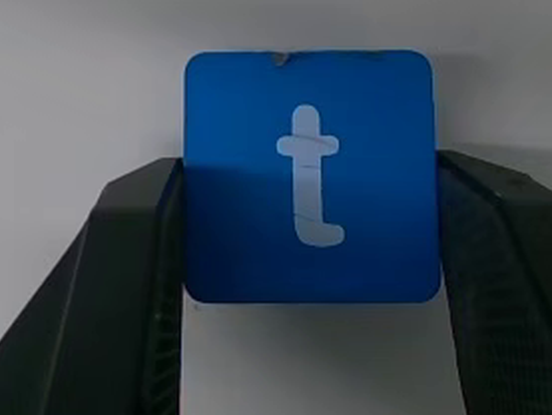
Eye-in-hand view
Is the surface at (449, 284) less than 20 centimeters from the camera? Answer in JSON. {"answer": true}
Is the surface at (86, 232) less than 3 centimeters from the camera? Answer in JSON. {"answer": false}
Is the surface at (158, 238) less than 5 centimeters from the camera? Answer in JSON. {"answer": false}
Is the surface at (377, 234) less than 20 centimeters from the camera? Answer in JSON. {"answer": true}
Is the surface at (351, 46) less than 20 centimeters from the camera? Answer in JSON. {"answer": true}
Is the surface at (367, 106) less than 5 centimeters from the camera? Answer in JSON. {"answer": false}
